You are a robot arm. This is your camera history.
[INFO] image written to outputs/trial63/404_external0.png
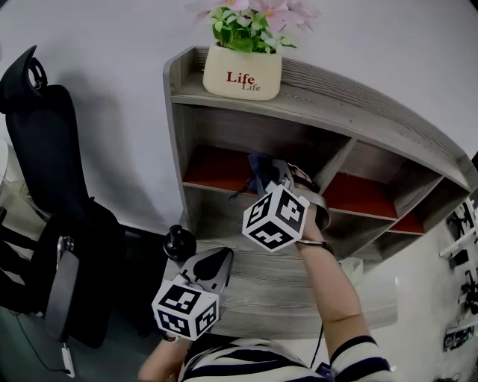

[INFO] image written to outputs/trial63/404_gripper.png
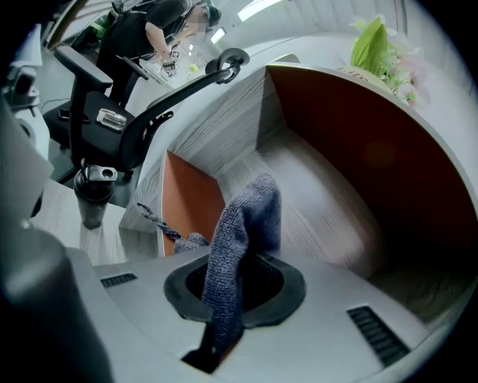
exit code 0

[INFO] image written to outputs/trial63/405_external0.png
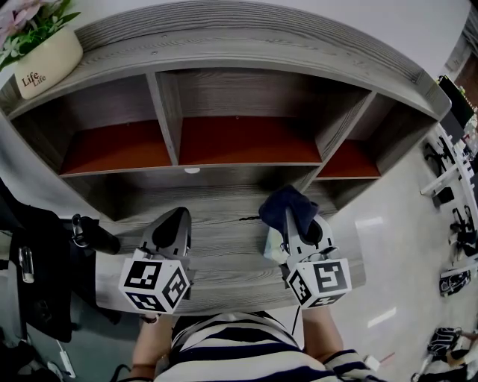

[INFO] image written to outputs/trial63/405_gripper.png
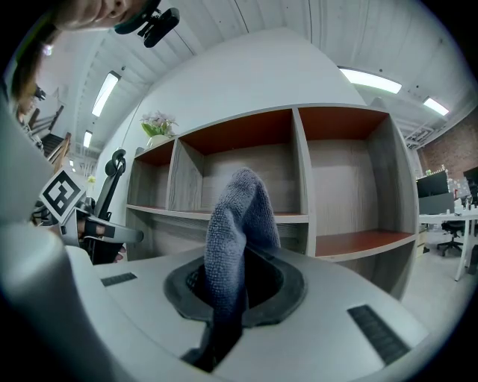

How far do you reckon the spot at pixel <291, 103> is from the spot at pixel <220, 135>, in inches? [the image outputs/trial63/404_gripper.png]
5.1 inches
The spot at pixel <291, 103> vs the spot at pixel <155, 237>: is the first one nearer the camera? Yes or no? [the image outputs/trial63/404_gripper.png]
yes
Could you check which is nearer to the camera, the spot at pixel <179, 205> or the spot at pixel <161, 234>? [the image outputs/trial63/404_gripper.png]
the spot at pixel <161, 234>
